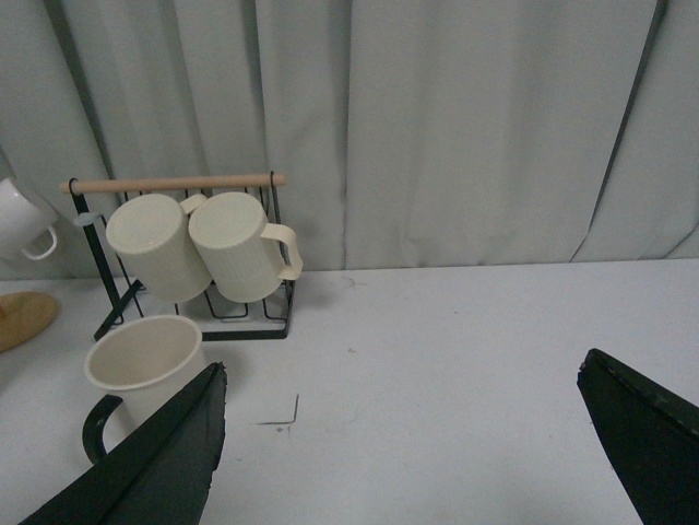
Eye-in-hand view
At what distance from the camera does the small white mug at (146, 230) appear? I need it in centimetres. about 41.5 cm
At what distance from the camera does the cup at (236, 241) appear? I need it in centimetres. about 40.8 cm
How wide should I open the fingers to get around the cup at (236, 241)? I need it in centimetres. about 8.3 cm
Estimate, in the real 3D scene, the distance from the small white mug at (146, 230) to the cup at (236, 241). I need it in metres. about 0.089 m
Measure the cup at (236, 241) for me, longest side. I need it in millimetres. about 116 mm
